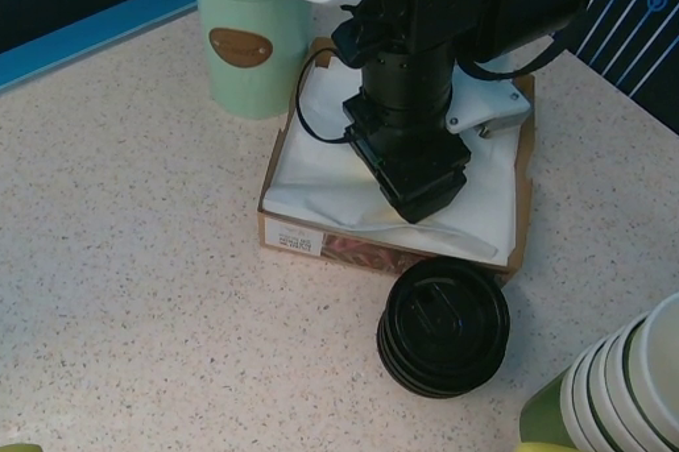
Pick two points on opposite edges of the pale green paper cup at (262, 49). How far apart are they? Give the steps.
Actual size ~ 9.4 cm
Edge pixels: (204, 45), (304, 53)
Size in pixels = sqrt((304 - 204)**2 + (53 - 45)**2) = 100 px
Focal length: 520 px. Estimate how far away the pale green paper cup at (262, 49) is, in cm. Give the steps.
Depth = focal length * actual size / size in pixels = 520 * 9.4 / 100 = 48.9 cm
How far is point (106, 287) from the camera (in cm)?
45.1
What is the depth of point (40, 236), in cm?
47.6
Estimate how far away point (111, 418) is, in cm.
40.2
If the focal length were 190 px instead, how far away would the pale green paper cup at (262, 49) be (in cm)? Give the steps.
Depth = focal length * actual size / size in pixels = 190 * 9.4 / 100 = 17.9 cm
